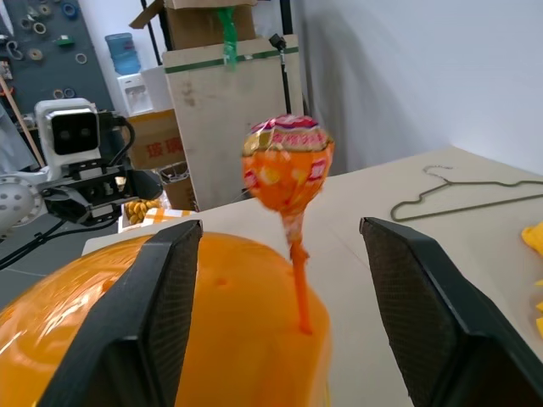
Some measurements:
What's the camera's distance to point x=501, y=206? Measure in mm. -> 508 millimeters.
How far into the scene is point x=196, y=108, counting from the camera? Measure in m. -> 1.018 meters.
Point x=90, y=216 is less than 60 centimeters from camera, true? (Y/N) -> Y.
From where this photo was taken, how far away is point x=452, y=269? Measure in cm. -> 7.0 centimeters.
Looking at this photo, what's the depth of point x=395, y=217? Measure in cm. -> 53.6 centimeters.
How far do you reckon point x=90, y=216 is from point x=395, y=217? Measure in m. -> 0.438 meters.
